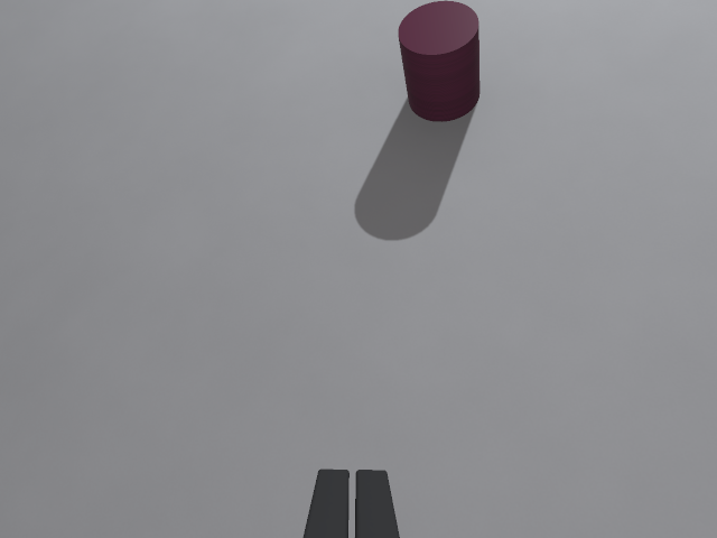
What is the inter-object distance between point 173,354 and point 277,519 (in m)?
0.077

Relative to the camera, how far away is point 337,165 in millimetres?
256

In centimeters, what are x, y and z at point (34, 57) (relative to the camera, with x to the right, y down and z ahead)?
(-19.8, -12.9, 34.6)

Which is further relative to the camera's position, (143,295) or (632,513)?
(143,295)

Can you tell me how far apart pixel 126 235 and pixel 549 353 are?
0.189 m

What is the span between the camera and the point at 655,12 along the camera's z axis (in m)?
0.265

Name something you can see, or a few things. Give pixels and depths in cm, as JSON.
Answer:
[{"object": "cylinder", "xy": [440, 59], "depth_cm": 22.7}]

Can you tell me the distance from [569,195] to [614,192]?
1.7 centimetres

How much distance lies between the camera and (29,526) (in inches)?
7.91

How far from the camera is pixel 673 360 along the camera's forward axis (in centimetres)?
18.7

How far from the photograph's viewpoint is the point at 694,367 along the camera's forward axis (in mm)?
184

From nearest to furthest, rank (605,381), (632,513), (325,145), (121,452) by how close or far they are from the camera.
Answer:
(632,513)
(605,381)
(121,452)
(325,145)

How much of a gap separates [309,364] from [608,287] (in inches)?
4.40

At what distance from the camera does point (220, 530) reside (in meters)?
0.188

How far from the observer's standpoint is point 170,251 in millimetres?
250

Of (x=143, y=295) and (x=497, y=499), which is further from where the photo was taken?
(x=143, y=295)

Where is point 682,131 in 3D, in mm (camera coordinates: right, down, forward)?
(131, -55, 230)

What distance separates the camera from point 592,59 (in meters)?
0.258
